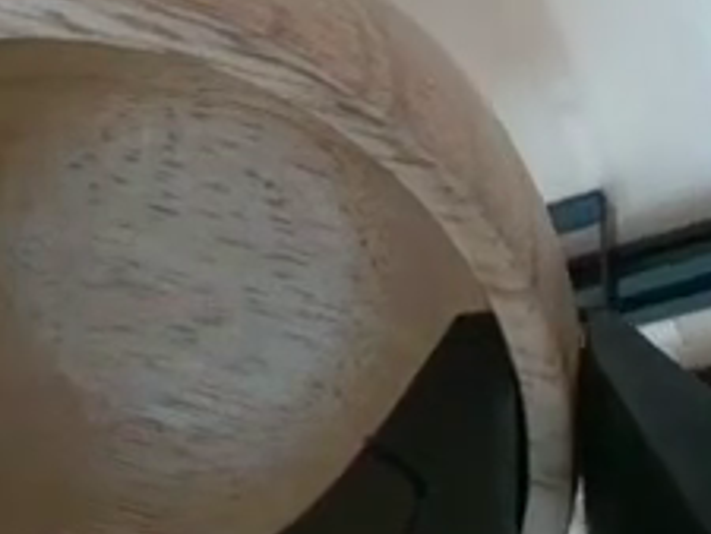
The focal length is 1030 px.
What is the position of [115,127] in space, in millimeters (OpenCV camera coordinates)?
(-32, -19, 139)

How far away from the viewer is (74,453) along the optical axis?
156mm

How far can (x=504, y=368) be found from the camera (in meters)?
0.092

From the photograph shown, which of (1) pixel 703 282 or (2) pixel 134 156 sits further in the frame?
(1) pixel 703 282

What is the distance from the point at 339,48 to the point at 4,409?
0.086 m

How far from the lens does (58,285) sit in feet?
0.495

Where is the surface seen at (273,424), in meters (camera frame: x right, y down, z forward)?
(-0.012, 0.023, 0.156)

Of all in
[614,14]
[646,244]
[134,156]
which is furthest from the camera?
[646,244]

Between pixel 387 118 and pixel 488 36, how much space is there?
213mm

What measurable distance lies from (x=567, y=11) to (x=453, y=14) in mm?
33

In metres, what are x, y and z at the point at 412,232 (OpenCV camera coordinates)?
(0.008, -0.005, 0.135)

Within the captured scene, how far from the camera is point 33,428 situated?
0.155m

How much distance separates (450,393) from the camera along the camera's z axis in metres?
0.086

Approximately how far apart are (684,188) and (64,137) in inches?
8.47

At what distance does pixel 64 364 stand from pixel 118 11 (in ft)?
0.253

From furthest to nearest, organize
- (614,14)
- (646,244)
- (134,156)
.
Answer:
(646,244), (614,14), (134,156)

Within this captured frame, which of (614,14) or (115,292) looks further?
(614,14)

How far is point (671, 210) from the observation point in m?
0.309

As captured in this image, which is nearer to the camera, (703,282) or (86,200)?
(86,200)

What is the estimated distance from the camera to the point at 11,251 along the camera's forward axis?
5.84 inches

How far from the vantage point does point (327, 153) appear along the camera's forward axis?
13.5 cm

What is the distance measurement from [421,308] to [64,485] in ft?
0.194

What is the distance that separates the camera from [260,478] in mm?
156
